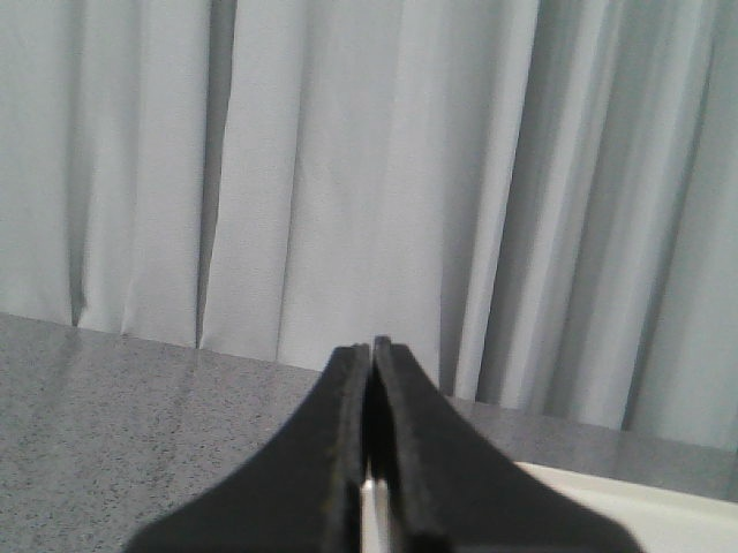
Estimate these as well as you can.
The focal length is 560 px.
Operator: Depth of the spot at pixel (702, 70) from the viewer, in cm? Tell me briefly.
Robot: That's 61.3 centimeters.
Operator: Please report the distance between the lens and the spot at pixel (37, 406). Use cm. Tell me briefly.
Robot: The depth is 43.3 centimeters.
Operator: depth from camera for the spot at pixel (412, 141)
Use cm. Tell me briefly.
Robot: Somewhere near 61.6 centimeters.
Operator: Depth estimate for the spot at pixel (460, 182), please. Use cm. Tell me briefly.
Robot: The camera is 65.6 centimeters from the spot at pixel (460, 182).
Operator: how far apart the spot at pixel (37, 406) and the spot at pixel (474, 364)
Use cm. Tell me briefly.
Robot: Around 43.9 centimeters.
